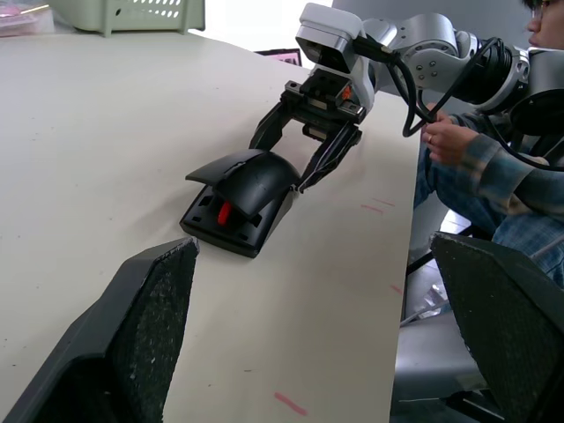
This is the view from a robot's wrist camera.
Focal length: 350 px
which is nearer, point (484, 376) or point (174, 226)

It looks like point (484, 376) is nearer.

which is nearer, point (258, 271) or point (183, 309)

It looks like point (183, 309) is nearer.

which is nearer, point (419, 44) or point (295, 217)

It looks like point (295, 217) is nearer.

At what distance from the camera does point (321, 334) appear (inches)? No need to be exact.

It's about 7 in away.

